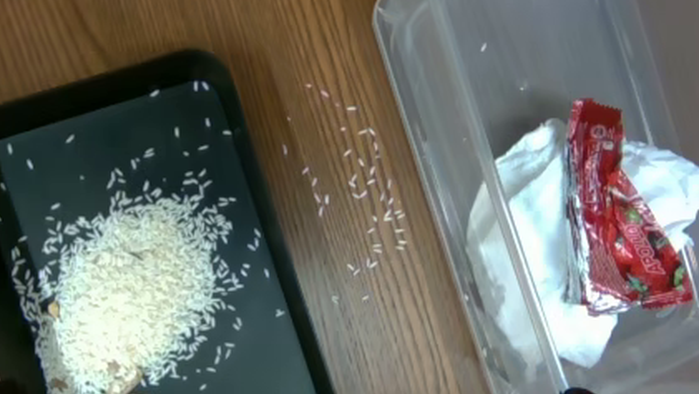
distance camera to the red wrapper near (618, 210): 35.1 cm
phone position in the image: not found
